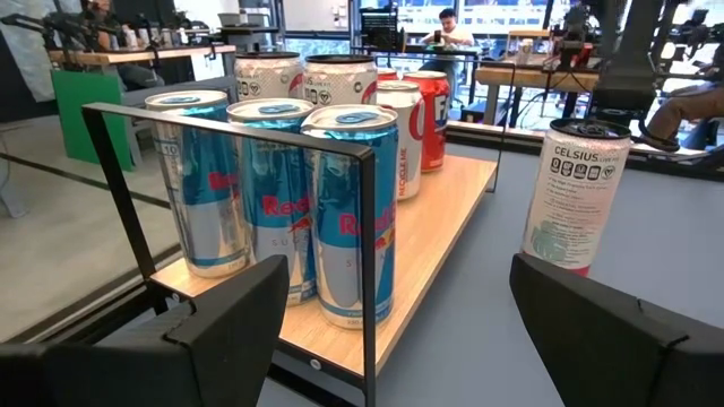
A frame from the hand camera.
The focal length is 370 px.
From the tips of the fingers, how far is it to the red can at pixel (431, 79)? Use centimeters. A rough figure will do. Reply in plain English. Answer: Right now, the red can at pixel (431, 79) is 37cm from the gripper tips.
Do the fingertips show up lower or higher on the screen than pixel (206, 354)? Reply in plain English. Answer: In the image, the fingertips appear higher than pixel (206, 354).
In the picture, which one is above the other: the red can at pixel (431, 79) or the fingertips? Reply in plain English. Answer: In the picture, the red can at pixel (431, 79) is above the fingertips.
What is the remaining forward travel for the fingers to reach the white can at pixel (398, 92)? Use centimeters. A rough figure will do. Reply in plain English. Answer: The white can at pixel (398, 92) lies ahead of the gripper tips, along the gripper axis, by 29cm.
